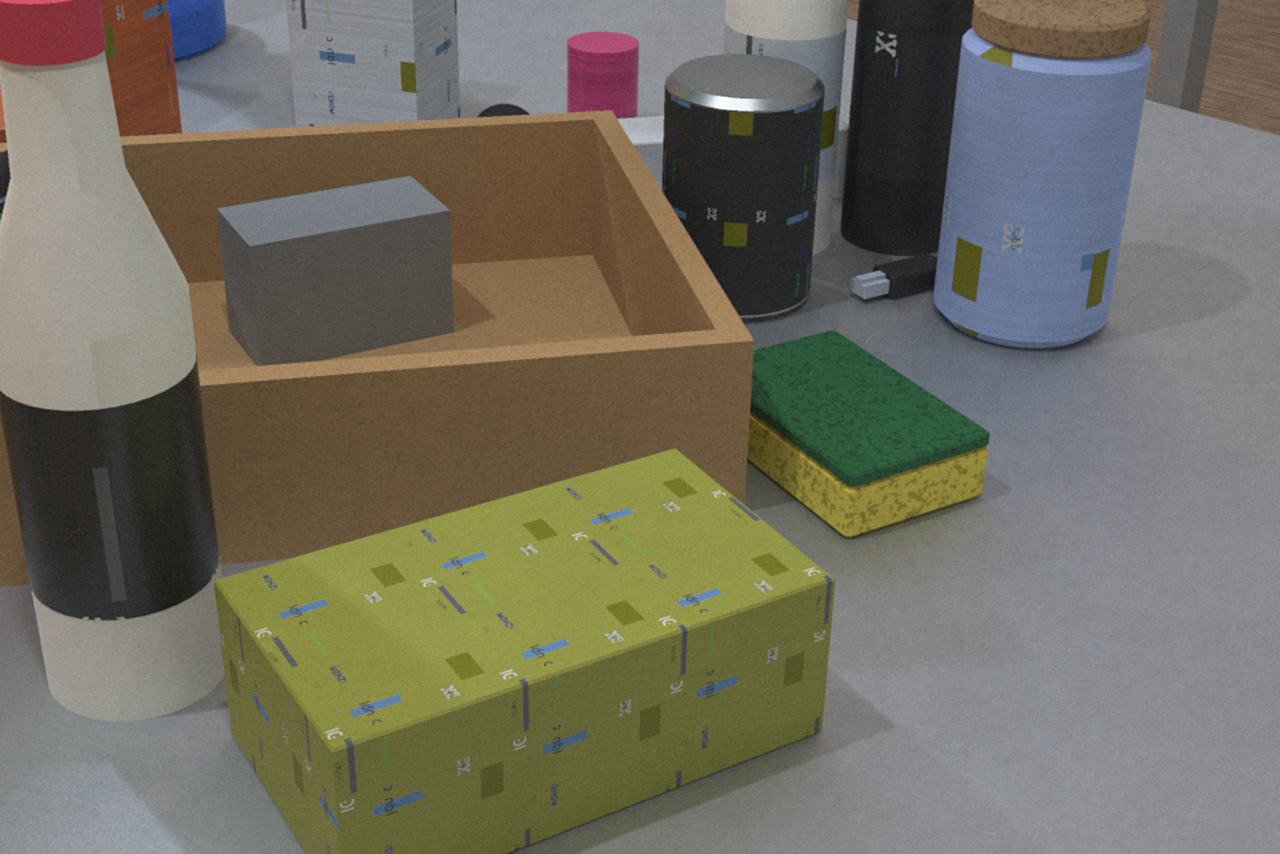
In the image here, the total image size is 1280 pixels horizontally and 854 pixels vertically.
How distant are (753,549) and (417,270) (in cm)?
29.4

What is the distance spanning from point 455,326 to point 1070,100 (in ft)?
0.964

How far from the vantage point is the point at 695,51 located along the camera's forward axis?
47.82 inches

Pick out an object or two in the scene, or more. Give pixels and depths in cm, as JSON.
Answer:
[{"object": "block", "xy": [337, 271], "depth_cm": 77.9}, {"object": "can", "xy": [746, 173], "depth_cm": 80.4}]

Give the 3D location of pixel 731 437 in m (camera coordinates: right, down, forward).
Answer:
(0.035, 0.004, 0.678)

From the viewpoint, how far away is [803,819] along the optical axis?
54.2 cm

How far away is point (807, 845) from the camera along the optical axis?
1.744ft

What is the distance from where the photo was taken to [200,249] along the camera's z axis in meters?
0.856

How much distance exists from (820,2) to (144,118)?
1.309 feet

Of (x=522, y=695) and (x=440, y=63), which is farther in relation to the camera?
(x=440, y=63)

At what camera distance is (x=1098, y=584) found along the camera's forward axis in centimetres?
65.7

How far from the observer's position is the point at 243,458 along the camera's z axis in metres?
0.637

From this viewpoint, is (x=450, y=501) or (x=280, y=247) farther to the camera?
(x=280, y=247)

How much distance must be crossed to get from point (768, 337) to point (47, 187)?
40.2 centimetres

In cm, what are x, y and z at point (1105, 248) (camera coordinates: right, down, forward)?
(21.2, -8.1, 80.7)

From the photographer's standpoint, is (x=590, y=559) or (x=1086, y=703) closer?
(x=590, y=559)

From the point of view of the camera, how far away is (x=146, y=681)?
0.570 meters

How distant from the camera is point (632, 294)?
0.813 meters
